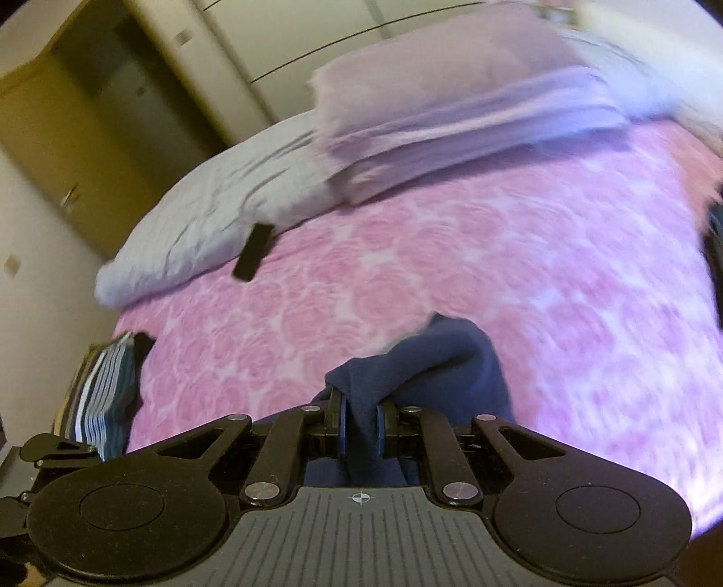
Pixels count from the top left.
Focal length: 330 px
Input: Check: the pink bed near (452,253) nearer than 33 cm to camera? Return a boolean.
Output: False
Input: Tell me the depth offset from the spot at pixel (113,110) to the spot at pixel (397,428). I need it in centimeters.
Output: -147.0 cm.
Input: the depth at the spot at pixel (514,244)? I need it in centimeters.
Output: 59.1 cm.
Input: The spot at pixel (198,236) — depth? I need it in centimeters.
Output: 92.7 cm.
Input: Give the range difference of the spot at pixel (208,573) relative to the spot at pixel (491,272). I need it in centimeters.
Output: -54.1 cm.
